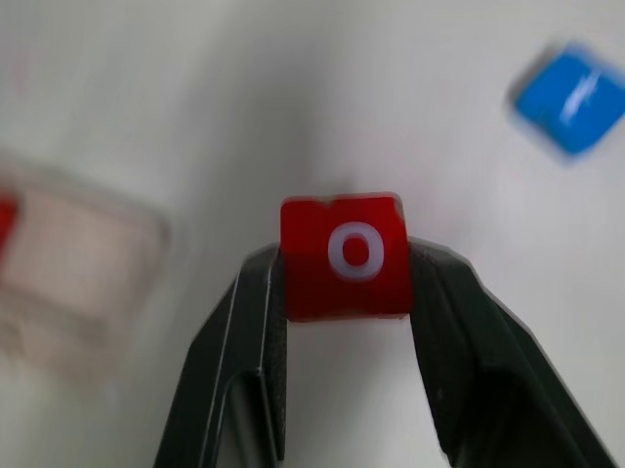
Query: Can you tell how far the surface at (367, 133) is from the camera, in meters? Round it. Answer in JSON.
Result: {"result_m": 0.16}
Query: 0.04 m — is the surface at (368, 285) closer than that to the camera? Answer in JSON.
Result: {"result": false}
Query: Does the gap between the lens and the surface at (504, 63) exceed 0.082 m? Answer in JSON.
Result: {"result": true}
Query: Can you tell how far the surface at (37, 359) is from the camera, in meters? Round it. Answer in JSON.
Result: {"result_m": 0.14}
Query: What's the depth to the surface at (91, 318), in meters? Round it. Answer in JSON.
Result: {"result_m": 0.14}
